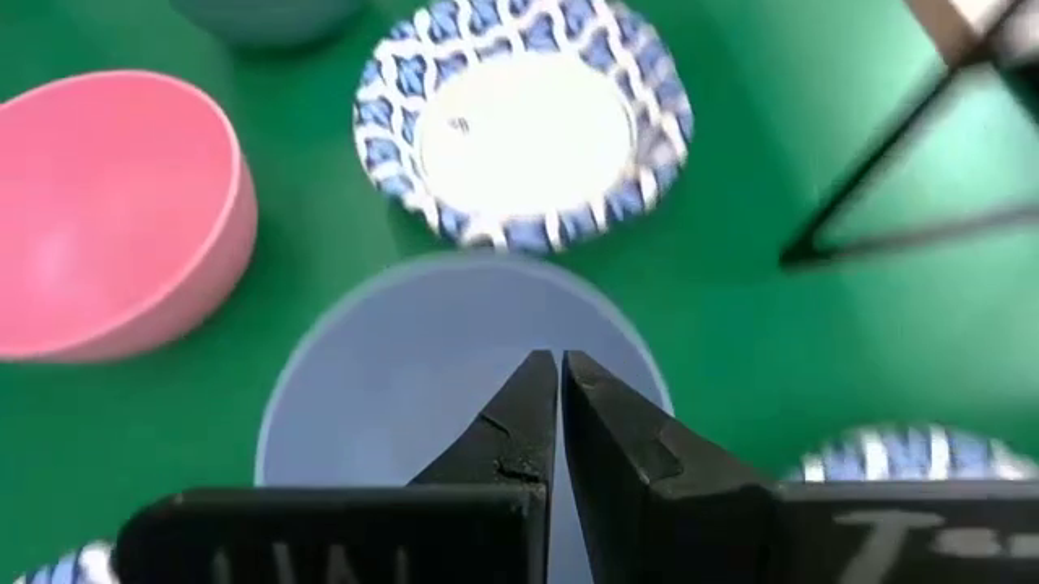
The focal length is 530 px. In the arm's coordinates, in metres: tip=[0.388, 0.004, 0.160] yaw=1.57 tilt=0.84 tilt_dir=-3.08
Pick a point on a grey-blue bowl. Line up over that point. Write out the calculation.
Grey-blue bowl: at (408, 373)
Spot straight below the gripper: (565, 483)
Offset right in the image ≈ -0.069 m
Offset up in the image ≈ 0.043 m
Image right, in the arm's axes = (cos(yaw), sin(yaw)) = (cos(1.57), sin(1.57)) = (0.001, 1.000)
Image up, in the arm's axes = (-sin(yaw), cos(yaw)) = (-1.000, 0.001)
Move = offset right × image right + offset up × image up = -0.069 × (0.001, 1.000) + 0.043 × (-1.000, 0.001) = (-0.043, -0.069) m
Target = tip + move = (0.388, 0.004) + (-0.043, -0.069) = (0.345, -0.065) m
Length of the move = √((-0.043)² + (-0.069)²) = 0.081 m
Lined up before the move (within 0.02 m)? 0.081 ≥ 0.02, so no
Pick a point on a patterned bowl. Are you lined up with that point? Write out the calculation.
Patterned bowl: at (520, 120)
Spot straight below the gripper: (565, 483)
Offset right in the image ≈ -0.020 m
Offset up in the image ≈ 0.215 m
Image right, in the arm's axes = (cos(yaw), sin(yaw)) = (cos(1.57), sin(1.57)) = (0.001, 1.000)
Image up, in the arm's axes = (-sin(yaw), cos(yaw)) = (-1.000, 0.001)
Move = offset right × image right + offset up × image up = -0.020 × (0.001, 1.000) + 0.215 × (-1.000, 0.001) = (-0.215, -0.020) m
Target = tip + move = (0.388, 0.004) + (-0.215, -0.020) = (0.173, -0.016) m
Length of the move = √((-0.215)² + (-0.020)²) = 0.216 m
Lined up (within 0.02 m)? 0.216 ≥ 0.02, so no
